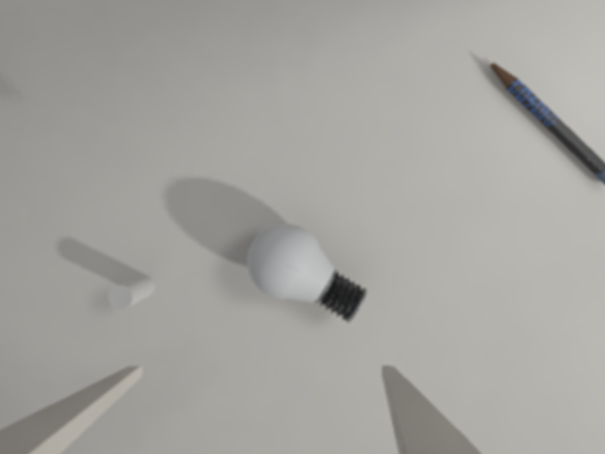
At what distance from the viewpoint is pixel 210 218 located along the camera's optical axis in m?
0.295

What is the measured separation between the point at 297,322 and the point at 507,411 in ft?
0.535

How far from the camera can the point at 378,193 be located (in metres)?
0.280

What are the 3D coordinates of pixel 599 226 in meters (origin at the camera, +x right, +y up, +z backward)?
(0.208, 0.001, -0.264)

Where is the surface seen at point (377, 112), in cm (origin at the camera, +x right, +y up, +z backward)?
(5.3, 8.1, -27.4)

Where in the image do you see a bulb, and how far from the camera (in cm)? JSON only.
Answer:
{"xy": [300, 271], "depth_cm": 24.6}

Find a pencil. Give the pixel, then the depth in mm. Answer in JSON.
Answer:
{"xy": [556, 126], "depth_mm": 252}

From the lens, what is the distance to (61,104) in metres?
0.299

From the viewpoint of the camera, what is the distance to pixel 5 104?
30.4 centimetres

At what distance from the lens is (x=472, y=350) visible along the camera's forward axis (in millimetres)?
283

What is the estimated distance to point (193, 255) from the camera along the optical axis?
29.9 cm

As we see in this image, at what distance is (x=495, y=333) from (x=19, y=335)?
1.124ft

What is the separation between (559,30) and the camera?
254 millimetres

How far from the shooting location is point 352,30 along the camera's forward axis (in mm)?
271
